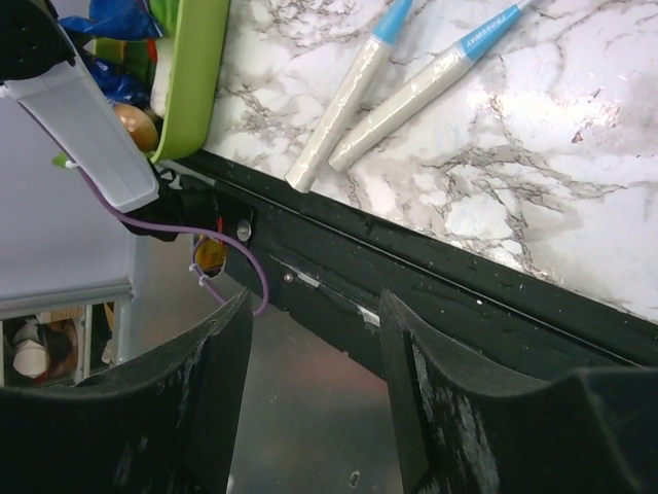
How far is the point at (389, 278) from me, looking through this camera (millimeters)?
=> 414 mm from the camera.
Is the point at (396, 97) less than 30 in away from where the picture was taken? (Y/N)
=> Y.
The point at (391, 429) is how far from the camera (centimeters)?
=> Approximately 42.1 cm.
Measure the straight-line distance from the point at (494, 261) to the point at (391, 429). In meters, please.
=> roughly 0.209 m
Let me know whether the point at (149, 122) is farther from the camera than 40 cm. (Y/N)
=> Y.
